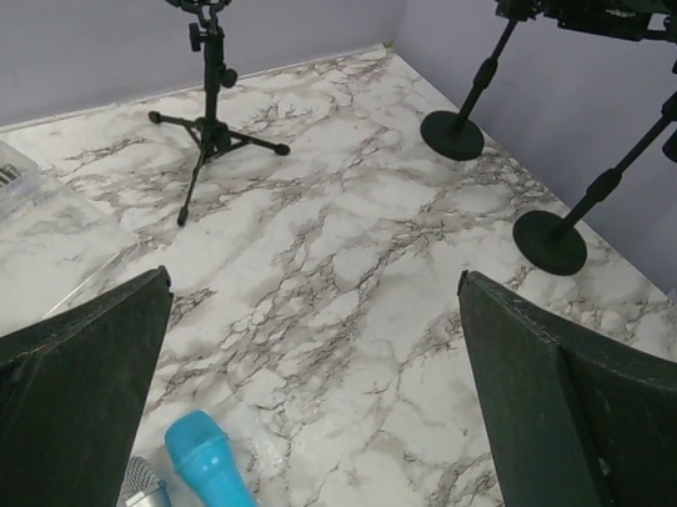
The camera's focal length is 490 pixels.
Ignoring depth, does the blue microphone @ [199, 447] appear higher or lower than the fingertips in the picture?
lower
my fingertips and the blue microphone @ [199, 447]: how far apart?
around 31.0 centimetres
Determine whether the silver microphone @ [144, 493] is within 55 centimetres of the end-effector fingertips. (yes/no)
yes
